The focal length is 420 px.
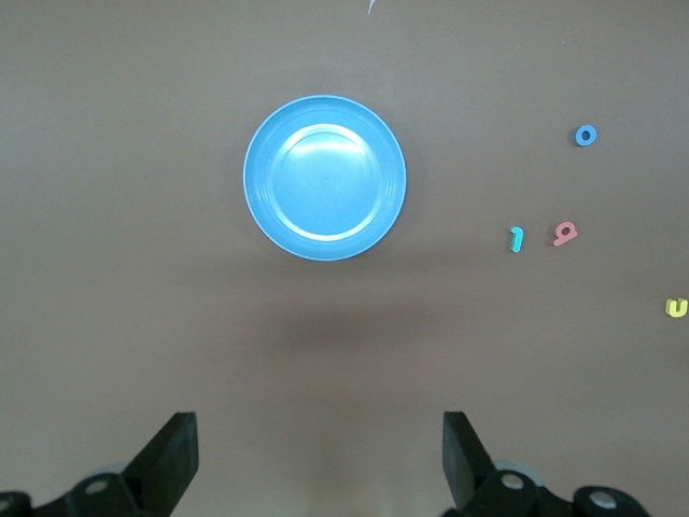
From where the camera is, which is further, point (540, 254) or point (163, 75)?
point (540, 254)

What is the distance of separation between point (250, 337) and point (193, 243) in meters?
0.15

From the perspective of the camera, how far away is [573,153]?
0.52m

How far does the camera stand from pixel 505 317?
1.860 ft

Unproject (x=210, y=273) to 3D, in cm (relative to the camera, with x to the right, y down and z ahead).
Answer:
(-18.3, 1.3, 55.6)

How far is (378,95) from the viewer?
0.51 meters

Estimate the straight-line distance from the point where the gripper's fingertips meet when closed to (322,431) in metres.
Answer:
0.48

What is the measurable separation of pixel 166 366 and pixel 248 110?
36.8cm

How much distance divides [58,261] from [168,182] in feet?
0.62

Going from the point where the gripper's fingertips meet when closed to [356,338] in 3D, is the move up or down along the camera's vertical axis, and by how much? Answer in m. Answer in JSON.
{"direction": "down", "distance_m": 0.042}

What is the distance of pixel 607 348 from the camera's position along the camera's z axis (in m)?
0.58

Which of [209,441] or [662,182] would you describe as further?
[209,441]

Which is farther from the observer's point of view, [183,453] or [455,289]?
[455,289]

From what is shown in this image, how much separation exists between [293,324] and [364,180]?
8.50 inches

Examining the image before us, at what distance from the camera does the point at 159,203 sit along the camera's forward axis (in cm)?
53.6

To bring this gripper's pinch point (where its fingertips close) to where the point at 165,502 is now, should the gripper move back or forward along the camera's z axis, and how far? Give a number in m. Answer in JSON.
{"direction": "back", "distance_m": 0.037}

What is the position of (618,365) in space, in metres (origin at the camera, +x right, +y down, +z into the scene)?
(0.381, 0.144, 0.582)

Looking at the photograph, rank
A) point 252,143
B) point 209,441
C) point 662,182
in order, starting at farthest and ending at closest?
point 209,441 → point 662,182 → point 252,143

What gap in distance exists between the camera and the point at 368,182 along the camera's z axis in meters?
0.52

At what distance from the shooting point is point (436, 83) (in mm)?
501

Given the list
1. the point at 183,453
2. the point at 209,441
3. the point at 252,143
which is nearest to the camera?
the point at 183,453

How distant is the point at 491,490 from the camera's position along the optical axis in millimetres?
102

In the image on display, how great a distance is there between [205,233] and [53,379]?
317 millimetres

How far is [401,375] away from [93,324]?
0.43 meters

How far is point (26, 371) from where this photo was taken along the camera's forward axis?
1.936 ft

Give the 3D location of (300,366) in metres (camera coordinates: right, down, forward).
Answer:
(-0.066, 0.145, 0.585)

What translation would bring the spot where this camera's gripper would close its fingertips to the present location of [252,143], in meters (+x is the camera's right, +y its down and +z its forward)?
(-0.103, -0.204, 0.329)
